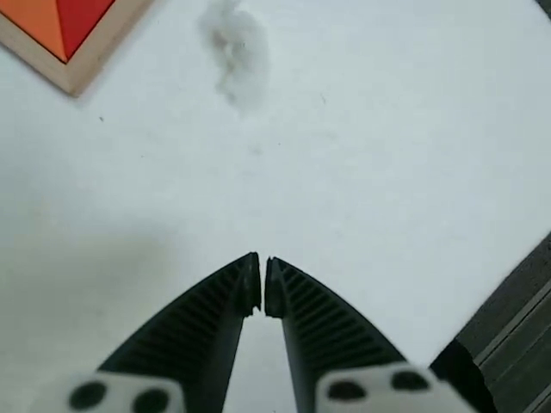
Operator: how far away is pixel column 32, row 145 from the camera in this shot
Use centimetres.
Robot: roughly 18.1 cm
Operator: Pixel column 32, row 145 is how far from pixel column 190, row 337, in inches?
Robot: roughly 5.7 in
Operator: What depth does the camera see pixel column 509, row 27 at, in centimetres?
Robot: roughly 19.0 cm
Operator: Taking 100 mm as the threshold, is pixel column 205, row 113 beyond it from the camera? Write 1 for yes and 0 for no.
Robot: 1
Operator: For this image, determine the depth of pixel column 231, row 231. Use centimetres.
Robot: roughly 19.7 cm
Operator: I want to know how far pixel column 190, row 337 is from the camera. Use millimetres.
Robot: roughly 91 mm
